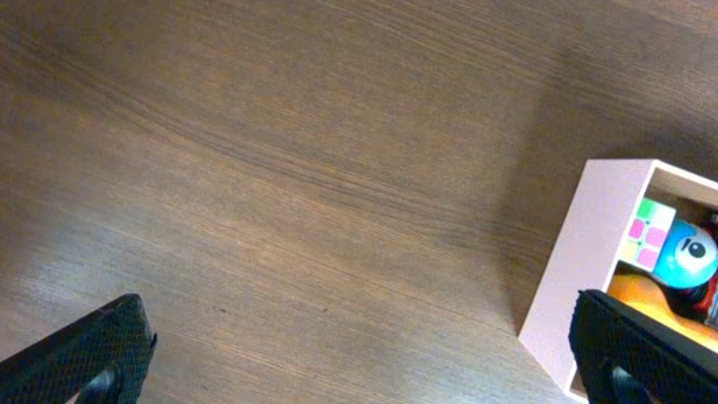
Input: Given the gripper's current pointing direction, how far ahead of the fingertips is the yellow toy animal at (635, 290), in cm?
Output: The yellow toy animal at (635, 290) is 21.6 cm ahead.
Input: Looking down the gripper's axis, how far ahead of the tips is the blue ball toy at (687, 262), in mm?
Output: Looks like 223 mm.
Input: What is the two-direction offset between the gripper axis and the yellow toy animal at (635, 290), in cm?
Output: The sideways and vertical offset from the gripper's axis to the yellow toy animal at (635, 290) is 22.8 cm to the right and 19.1 cm down.
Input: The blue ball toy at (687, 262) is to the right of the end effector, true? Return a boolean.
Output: true
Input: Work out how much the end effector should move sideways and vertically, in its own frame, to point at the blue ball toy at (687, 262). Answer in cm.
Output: To line the gripper up with the blue ball toy at (687, 262) in its own frame, it should move 27.0 cm to the right and 16.8 cm down.
